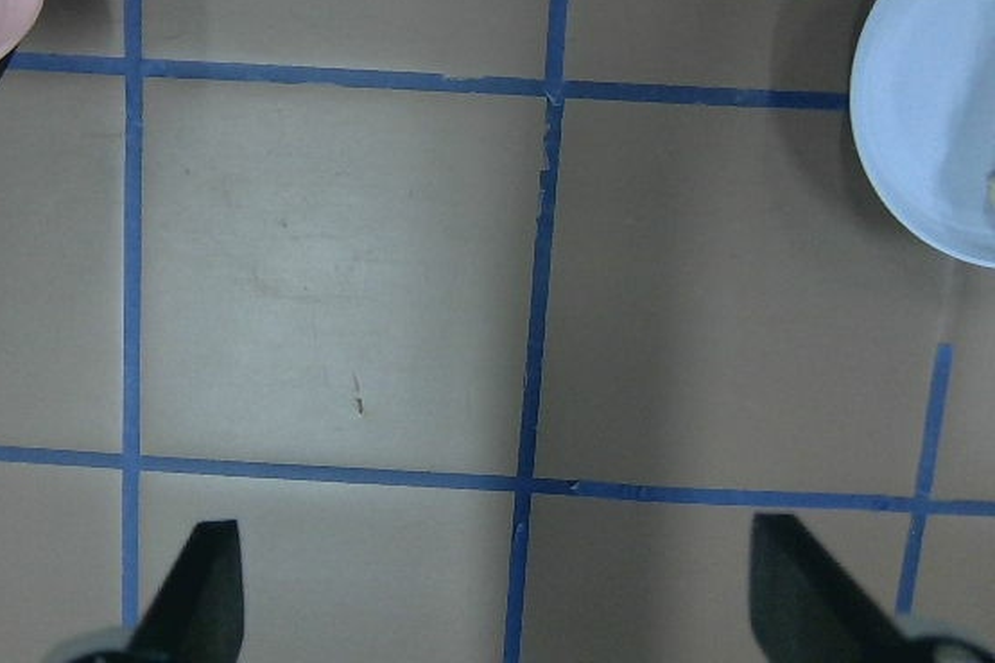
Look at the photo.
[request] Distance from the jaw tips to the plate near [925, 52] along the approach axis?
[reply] Still 32.2 centimeters.
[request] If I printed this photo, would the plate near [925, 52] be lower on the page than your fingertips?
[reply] No.
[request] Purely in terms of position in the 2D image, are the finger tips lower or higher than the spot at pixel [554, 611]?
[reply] In the 2D image, the finger tips appear higher than the spot at pixel [554, 611].
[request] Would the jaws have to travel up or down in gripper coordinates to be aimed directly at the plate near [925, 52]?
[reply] Go up.
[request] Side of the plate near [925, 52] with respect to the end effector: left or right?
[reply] Right!
